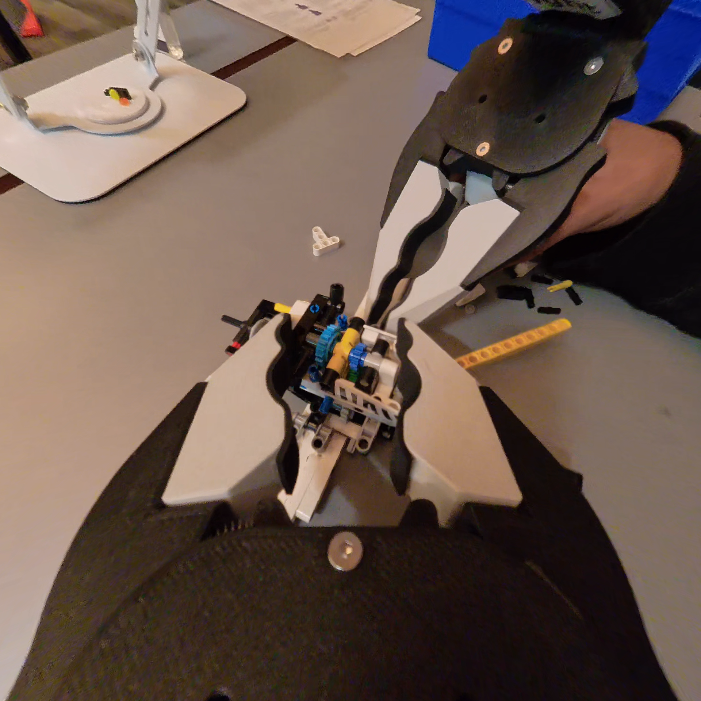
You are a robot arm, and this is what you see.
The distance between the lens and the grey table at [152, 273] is 22 cm.
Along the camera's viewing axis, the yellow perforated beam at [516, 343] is 20 cm out.
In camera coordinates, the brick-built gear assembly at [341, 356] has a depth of 14 cm.
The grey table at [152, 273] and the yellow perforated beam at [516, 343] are 27 cm apart.
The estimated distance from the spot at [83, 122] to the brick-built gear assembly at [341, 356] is 36 cm.
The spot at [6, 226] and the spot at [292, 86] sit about 32 cm from each other.
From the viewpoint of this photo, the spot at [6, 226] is 23 cm away.
